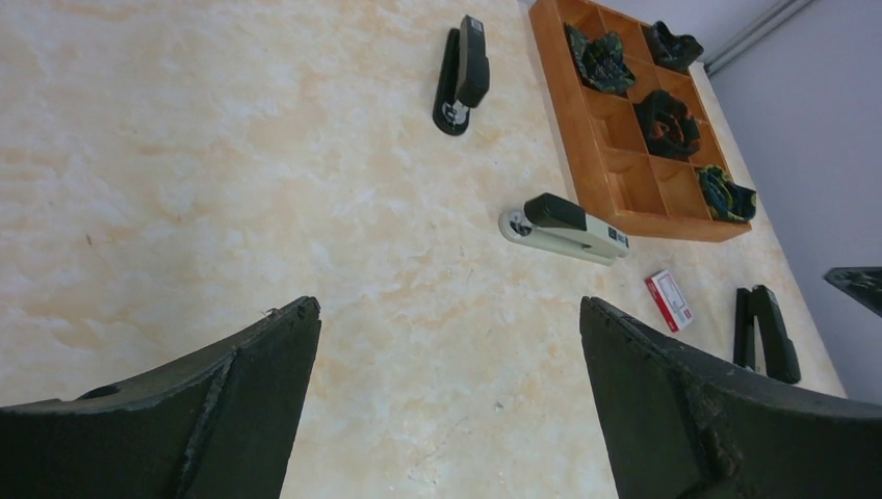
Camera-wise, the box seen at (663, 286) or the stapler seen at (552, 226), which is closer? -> the stapler
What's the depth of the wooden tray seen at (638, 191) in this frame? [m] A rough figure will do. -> 0.56 metres
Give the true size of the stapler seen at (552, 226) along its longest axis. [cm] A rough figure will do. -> 14 centimetres
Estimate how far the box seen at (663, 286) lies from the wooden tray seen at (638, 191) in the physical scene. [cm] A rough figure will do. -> 12 centimetres
